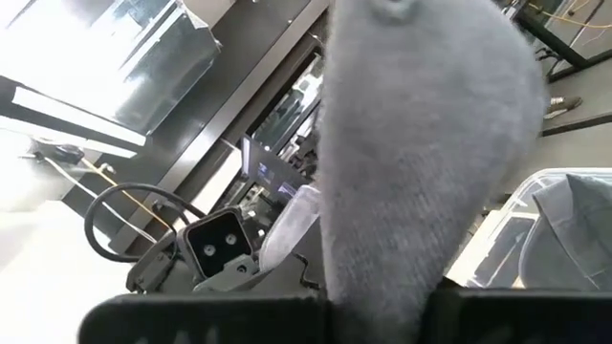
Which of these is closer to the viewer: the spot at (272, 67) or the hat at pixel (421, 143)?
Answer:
the hat at pixel (421, 143)
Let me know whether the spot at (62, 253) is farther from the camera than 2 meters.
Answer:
yes
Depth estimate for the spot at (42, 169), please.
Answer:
2.45 meters
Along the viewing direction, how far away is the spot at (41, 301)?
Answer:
2.24 meters
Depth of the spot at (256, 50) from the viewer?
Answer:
2.73 meters
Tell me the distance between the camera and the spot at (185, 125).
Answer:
2.71 meters
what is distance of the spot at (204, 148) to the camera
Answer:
2.76 meters
